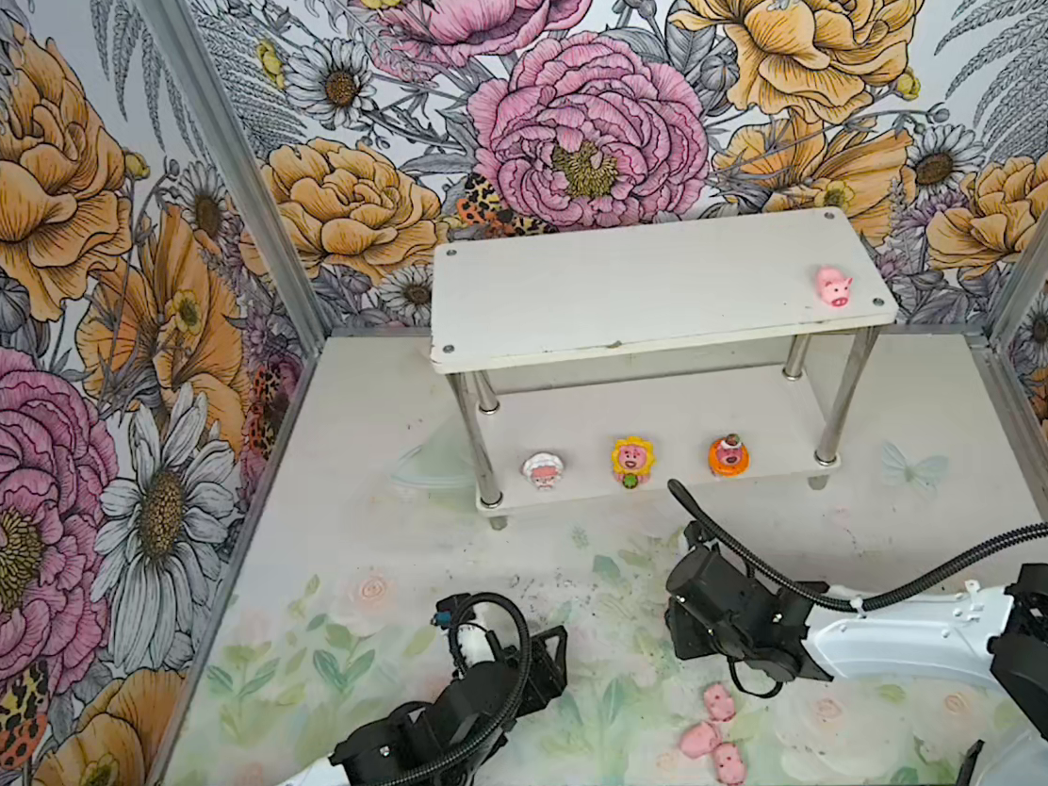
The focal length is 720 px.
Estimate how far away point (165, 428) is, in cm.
86.2
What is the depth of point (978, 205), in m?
1.094
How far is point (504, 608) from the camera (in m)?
0.687
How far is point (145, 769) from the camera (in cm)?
82.4
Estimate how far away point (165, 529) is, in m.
0.858
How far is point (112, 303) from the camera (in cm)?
77.0
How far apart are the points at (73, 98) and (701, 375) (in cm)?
81.7
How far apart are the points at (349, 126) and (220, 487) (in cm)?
52.3
